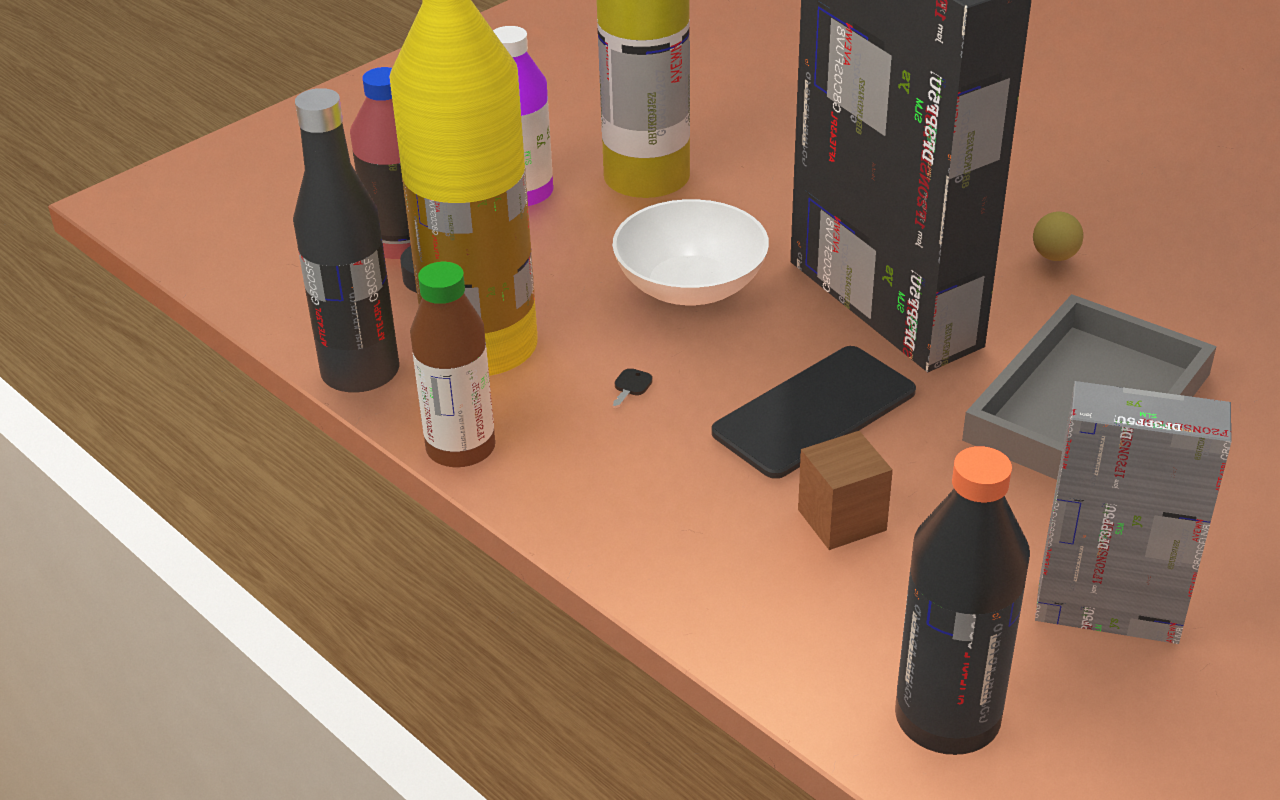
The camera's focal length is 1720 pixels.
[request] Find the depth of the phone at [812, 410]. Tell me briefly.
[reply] Looks like 1245mm.
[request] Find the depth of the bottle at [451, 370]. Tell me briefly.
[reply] Looks like 1162mm.
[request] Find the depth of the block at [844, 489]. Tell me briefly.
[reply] Looks like 1115mm.
